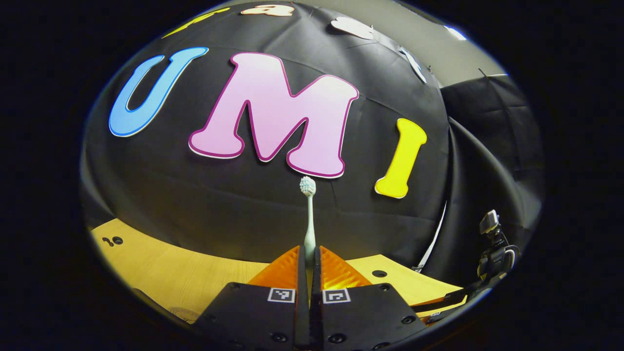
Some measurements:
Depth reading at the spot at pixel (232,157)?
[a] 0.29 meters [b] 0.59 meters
a
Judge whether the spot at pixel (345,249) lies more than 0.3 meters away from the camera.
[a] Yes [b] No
a
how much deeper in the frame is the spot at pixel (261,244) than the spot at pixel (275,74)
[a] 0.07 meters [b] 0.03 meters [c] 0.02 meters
a
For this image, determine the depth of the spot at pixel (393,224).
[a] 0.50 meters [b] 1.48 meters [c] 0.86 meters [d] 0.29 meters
a
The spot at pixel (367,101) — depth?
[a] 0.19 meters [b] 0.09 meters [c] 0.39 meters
c
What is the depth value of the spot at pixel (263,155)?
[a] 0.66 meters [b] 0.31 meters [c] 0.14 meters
b
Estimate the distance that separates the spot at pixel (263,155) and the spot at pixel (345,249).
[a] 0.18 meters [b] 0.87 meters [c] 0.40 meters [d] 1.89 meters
c
